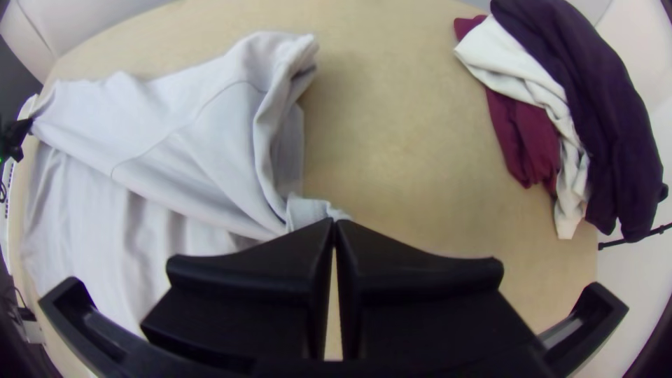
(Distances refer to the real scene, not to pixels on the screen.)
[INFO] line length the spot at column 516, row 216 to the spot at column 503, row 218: 0.018 metres
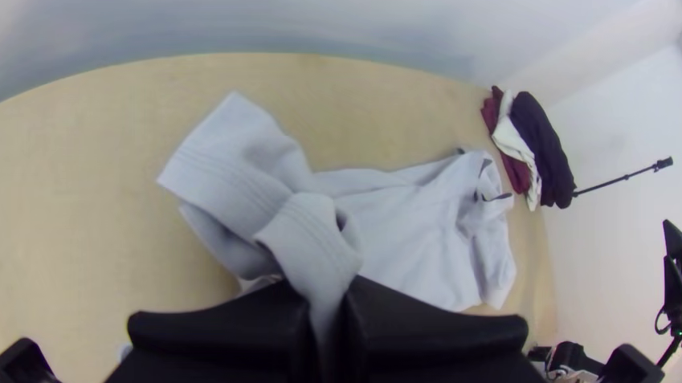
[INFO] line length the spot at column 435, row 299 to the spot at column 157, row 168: 0.331 metres
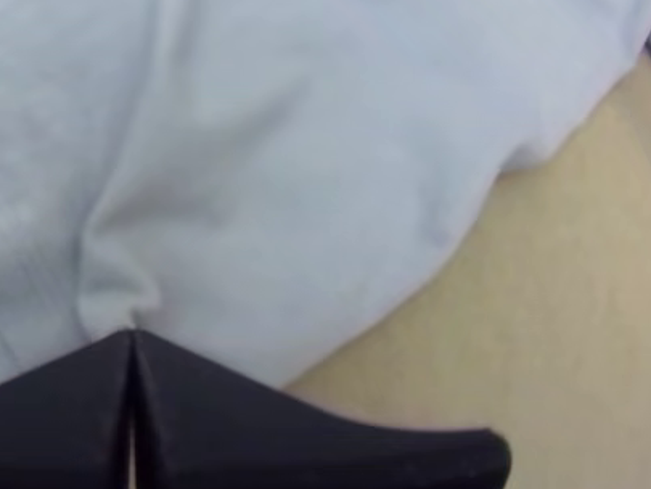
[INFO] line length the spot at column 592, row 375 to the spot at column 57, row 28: 0.240 metres
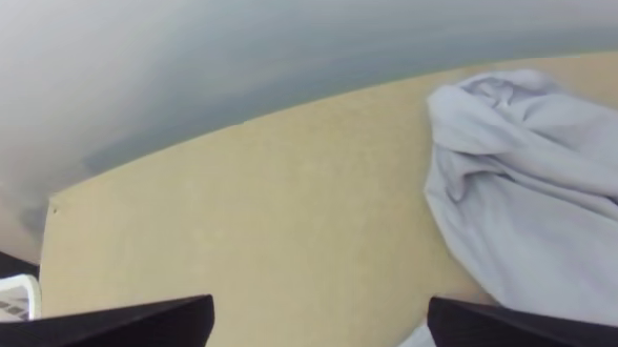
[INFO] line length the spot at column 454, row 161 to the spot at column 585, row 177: 0.119 metres
